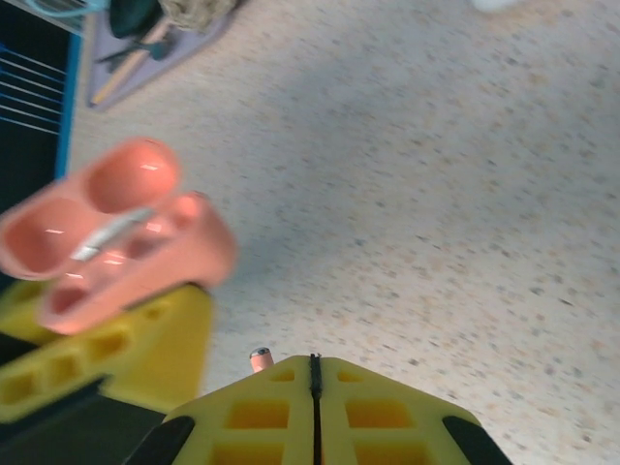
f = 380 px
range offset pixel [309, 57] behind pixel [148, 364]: 17 cm
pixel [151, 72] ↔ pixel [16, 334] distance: 38 cm
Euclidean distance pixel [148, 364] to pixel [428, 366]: 14 cm
